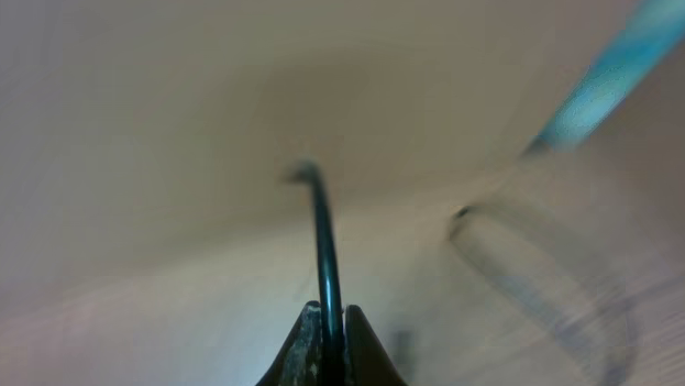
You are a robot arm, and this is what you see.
Estimate depth: the surface at x=145, y=96. [centimeters] Roughly is fine. Digits only.
20

Estimate depth: the surface at x=481, y=65. [centimeters] Roughly is fine. Digits only.
27

Estimate depth: the surface at x=649, y=208. [centimeters] Roughly is fine. Digits only.
35

Estimate depth: the surface at x=185, y=366. [centimeters] Roughly is fine. Digits only.
28

